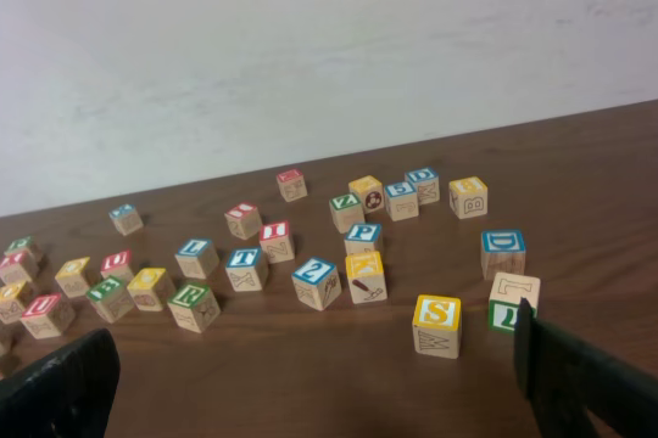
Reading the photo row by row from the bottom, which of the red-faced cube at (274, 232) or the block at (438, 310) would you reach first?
The block.
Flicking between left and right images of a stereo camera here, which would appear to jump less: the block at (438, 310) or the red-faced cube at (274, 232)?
The red-faced cube.
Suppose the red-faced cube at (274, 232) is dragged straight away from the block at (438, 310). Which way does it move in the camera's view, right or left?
Left.
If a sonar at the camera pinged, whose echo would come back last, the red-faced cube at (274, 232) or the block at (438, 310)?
The red-faced cube.
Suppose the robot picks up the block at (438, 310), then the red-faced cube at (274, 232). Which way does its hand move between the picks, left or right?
Left.
